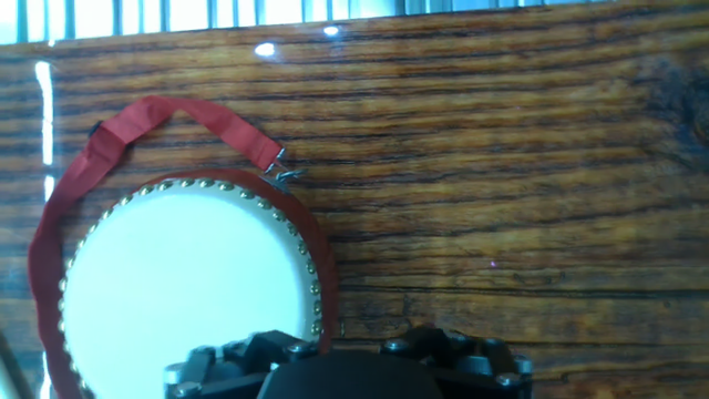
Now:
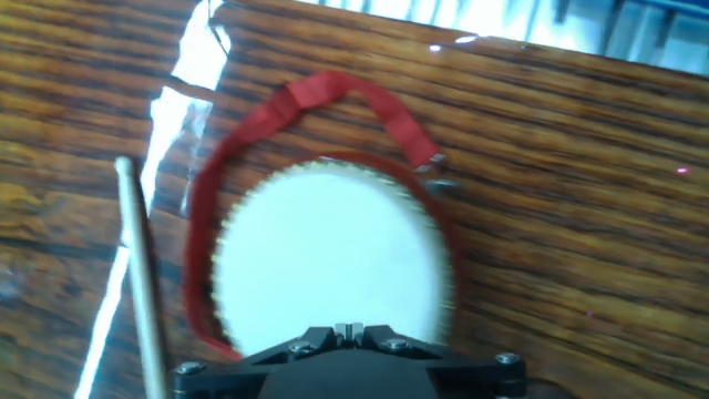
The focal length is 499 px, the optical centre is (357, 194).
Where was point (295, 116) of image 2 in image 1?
[122, 155]
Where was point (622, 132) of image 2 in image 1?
[439, 81]
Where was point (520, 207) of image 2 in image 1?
[373, 177]
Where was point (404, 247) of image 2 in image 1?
[259, 247]
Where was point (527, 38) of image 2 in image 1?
[330, 16]
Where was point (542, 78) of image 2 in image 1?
[354, 50]
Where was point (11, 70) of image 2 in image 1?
out of view
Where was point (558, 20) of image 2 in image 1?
out of view
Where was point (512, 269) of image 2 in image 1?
[384, 237]
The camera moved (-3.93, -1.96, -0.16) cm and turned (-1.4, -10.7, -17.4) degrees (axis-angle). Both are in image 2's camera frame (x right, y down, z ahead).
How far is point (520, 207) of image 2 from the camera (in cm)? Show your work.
Same point in image 1: (373, 177)
Lens distortion: small
Without the rotation = (373, 177) rotated by (1.4, 10.7, 17.4) degrees = (473, 184)
Disparity in x = 473 - 520 = -47 px
Pixels from centre = 473 - 357 = 116 px
Depth = (focal length * move right - pixels from centre * move ahead) / disparity = (499 * (-3.93) - 116 * (-0.16)) / (-47) = (-1961.07 - (-18.56)) / (-47) = -1942.51 / (-47) = 41.3 cm
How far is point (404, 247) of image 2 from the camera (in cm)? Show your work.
Same point in image 1: (259, 247)
Lens distortion: small
Without the rotation = (259, 247) rotated by (1.4, 10.7, 17.4) degrees = (343, 217)
Disparity in x = 343 - 404 = -61 px
Pixels from centre = 343 - 357 = -14 px
Depth = (focal length * move right - pixels from centre * move ahead) / disparity = (499 * (-3.93) - (-14) * (-0.16)) / (-61) = (-1961.07 - 2.24) / (-61) = -1963.31 / (-61) = 32.2 cm
